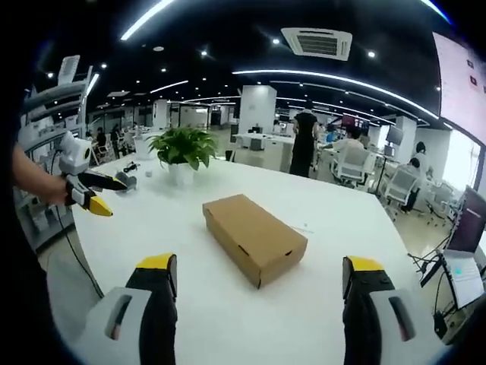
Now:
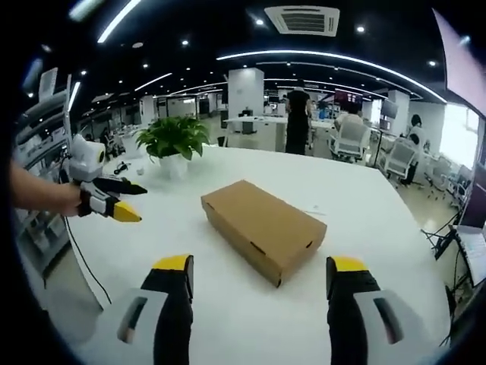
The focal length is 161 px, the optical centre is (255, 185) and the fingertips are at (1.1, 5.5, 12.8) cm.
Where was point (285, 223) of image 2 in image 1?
[271, 233]
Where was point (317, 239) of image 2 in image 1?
[298, 250]
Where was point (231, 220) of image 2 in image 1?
[225, 226]
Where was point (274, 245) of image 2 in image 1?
[257, 248]
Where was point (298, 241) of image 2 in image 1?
[279, 249]
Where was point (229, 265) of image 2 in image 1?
[219, 266]
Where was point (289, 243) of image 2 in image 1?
[271, 249]
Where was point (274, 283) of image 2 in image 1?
[255, 284]
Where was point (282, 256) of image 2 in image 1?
[263, 258]
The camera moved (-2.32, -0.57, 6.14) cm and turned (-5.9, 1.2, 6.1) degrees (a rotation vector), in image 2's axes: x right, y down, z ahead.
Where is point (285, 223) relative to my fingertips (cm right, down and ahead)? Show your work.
Same point in image 1: (271, 233)
Lens distortion: small
With the camera's turn undone = (271, 233) rotated by (5.9, -1.2, -6.1) degrees = (271, 214)
Parallax in x = 271 - 285 = -14 px
Pixels from centre = 271 - 255 = 16 px
Depth = (focal length * move right - pixels from centre * move ahead) / parallax = (161 * (-2.32) - 16 * 6.14) / (-14) = (-373.52 - 98.24) / (-14) = -471.76 / (-14) = 33.7 cm
Right of the camera: about 6.6 cm
Down from the camera: about 8.1 cm
From the fingertips = (right, down, depth) - fingertips = (6.6, 8.1, 33.7) - (1.1, 5.5, 12.8) = (5.5, 2.6, 20.9) cm
If I closed now, would that point be between the fingertips? no
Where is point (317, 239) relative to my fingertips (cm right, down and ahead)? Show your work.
Same point in image 1: (298, 250)
Lens distortion: too large to triangulate
Depth by eye: about 30.2 cm
Right of the camera: about 12.9 cm
Down from the camera: about 11.1 cm
From the fingertips = (right, down, depth) - fingertips = (12.9, 11.1, 30.2) - (1.1, 5.5, 12.8) = (11.8, 5.6, 17.4) cm
If I closed now, would that point be between the fingertips? no
